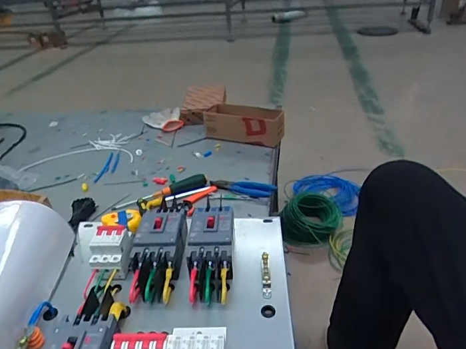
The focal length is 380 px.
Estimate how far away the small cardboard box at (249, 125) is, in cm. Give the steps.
Edge pixels: (203, 120), (284, 129)
Physical span ≈ 24.0 cm
Span in the image = √((284 − 203)² + (129 − 120)²) = 81 px
Depth = focal length × physical span / span in the image = 380 × 24.0 / 81 = 112.6 cm
